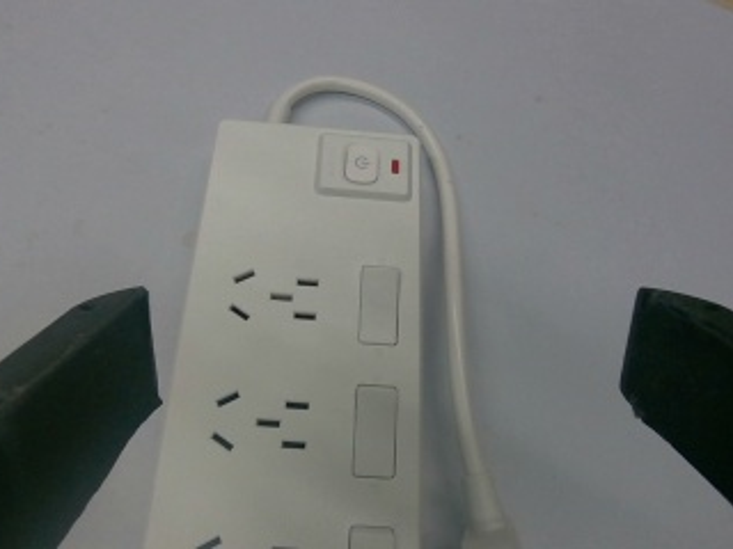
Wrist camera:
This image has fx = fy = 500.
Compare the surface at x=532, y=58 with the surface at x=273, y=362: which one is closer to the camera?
The surface at x=273, y=362.
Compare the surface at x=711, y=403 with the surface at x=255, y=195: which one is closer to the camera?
The surface at x=711, y=403.
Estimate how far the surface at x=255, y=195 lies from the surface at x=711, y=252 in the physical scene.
21.2 centimeters.
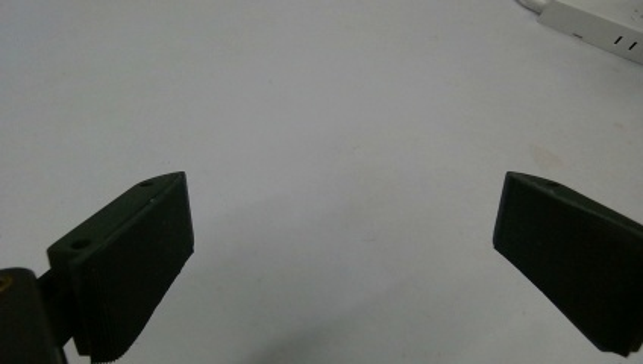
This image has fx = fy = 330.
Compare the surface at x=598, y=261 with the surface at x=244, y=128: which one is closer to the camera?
The surface at x=598, y=261.
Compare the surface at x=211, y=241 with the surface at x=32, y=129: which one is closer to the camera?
The surface at x=211, y=241.
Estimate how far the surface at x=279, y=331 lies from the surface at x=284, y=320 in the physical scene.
0.4 centimeters.
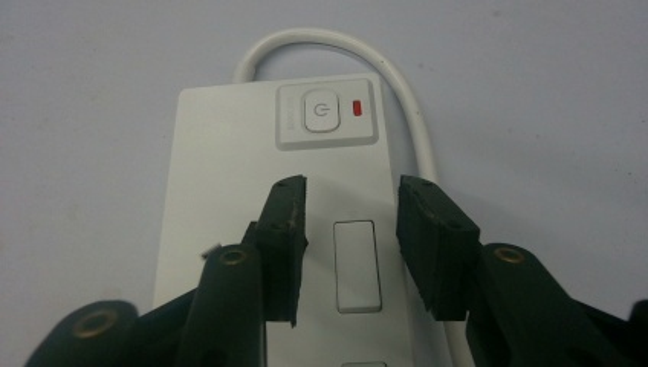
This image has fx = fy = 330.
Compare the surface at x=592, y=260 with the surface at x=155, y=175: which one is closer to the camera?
The surface at x=592, y=260.
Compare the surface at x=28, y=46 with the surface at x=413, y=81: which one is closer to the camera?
The surface at x=413, y=81.
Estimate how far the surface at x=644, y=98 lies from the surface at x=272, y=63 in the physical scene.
17.6 centimeters.
